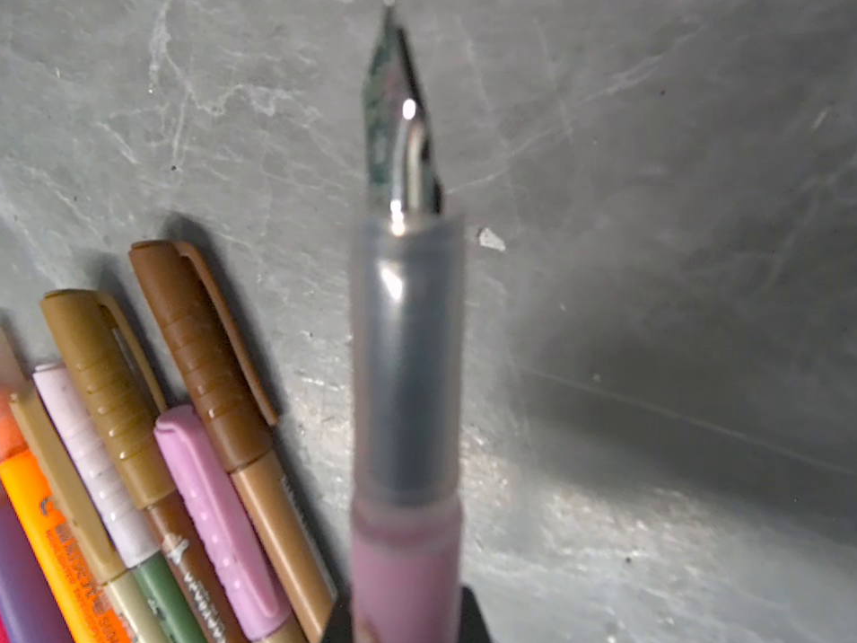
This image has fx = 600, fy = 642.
### Compute the real length of the brown cap located at 176,280.
A. 8.9 cm B. 5.7 cm
B

### Give the 3D distance separating the pink cap located at 212,501 and the brown cap located at 176,280.
A. 3.4 cm B. 12.9 cm C. 8.3 cm D. 5.3 cm
D

### need width of the brown cap located at 176,280
Measure in cm.
1.6 cm

### Find the depth of the pink cap located at 212,501.
A. 15.2 cm B. 7.2 cm C. 31.9 cm D. 67.0 cm
A

